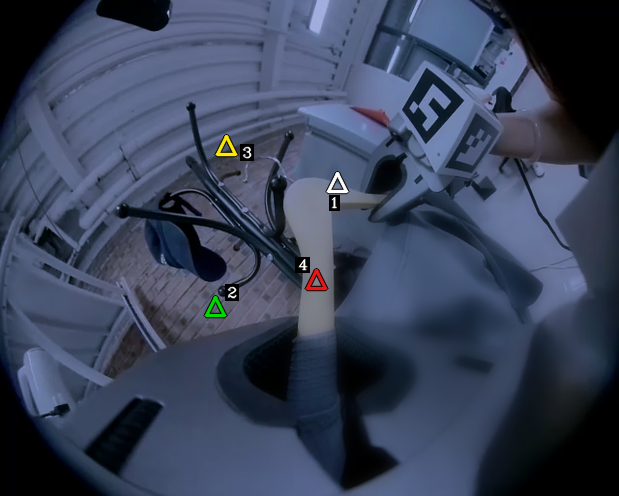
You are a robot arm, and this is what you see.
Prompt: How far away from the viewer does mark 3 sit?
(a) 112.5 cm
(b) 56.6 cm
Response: a

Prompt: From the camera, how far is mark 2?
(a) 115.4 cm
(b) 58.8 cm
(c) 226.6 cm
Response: b

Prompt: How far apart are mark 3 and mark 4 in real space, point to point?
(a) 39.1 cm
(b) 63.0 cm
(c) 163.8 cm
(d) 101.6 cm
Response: c

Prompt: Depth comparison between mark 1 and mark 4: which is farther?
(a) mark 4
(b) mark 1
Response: b

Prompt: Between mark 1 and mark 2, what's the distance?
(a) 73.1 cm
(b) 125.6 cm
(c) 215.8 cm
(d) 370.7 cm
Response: a

